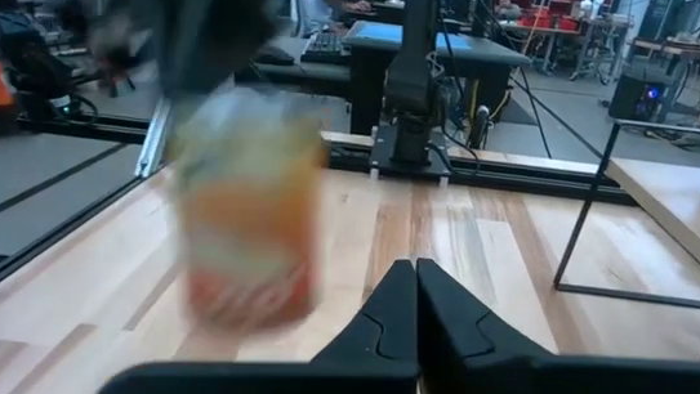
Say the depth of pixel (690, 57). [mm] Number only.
3896
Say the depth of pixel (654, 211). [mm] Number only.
292
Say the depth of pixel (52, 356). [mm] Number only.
319
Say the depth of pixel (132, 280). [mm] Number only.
406
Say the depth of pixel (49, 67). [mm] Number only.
706
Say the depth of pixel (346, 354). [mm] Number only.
59
